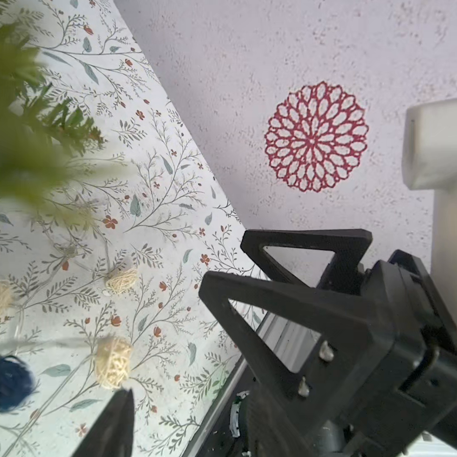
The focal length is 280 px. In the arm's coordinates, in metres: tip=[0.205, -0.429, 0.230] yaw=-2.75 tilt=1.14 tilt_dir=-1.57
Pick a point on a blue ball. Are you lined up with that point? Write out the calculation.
Blue ball: pixel (2, 386)
Spot straight below the gripper: (33, 413)
Gap right in the picture ≈ -0.028 m
Gap up in the picture ≈ 0.018 m
Picture right, in the arm's axes = (cos(yaw), sin(yaw)) = (cos(-2.75), sin(-2.75)) = (-0.924, -0.382)
Picture up, in the arm's axes = (-sin(yaw), cos(yaw)) = (0.382, -0.924)
Move = gap right · picture right + gap up · picture up = -0.028 · (-0.924, -0.382) + 0.018 · (0.382, -0.924) = (0.033, -0.006) m
Goal = tip + move = (0.205, -0.429) + (0.033, -0.006) = (0.238, -0.435) m
Length of the move = √(0.033² + (-0.006)²) = 0.034 m
Lined up (within 0.02 m)? 0.034 ≥ 0.02, so no
